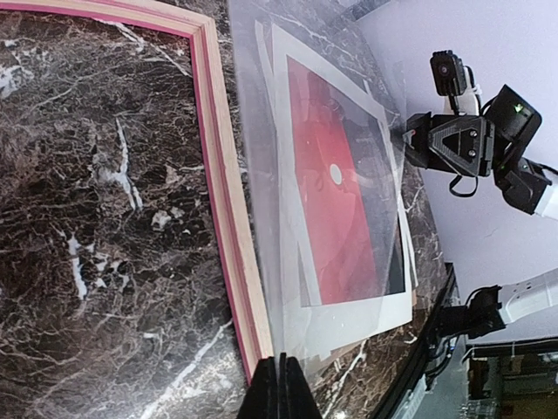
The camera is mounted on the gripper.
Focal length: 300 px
Q1. Depth estimate for the spot at pixel (483, 283), please. (in centimetres) Leave out the unit.
A1. 63.2

Q2. Give an estimate of the distance between the spot at pixel (238, 130) and the spot at pixel (483, 283). (in centimetres) Leave out the unit.
A2. 73.5

Q3. The spot at pixel (64, 219) or the spot at pixel (360, 37): which one is nearer the camera?
A3. spot at pixel (64, 219)

